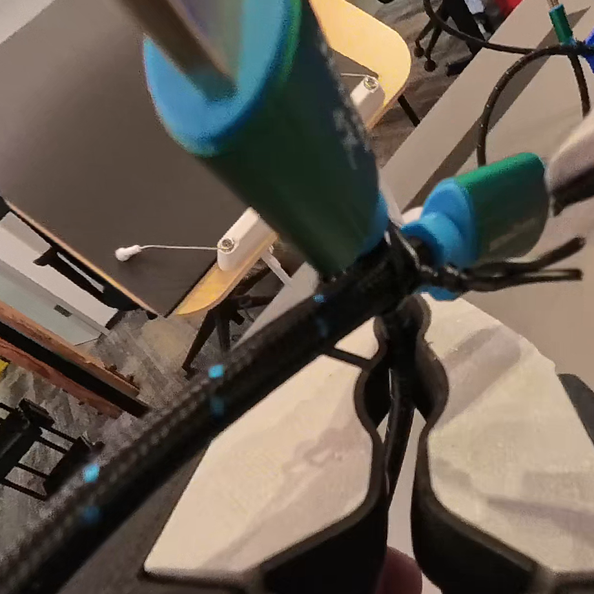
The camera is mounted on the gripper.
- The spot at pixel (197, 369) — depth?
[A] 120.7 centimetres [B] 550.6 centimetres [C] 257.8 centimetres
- C
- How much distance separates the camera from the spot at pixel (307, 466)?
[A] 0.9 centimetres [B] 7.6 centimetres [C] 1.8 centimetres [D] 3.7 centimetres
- B
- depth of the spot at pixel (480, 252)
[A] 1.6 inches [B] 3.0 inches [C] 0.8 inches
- B
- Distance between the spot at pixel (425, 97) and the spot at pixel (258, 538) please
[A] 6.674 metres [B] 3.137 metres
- B
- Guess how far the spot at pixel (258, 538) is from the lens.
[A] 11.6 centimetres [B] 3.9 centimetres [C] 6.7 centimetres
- C
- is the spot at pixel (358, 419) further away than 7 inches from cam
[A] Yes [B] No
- B
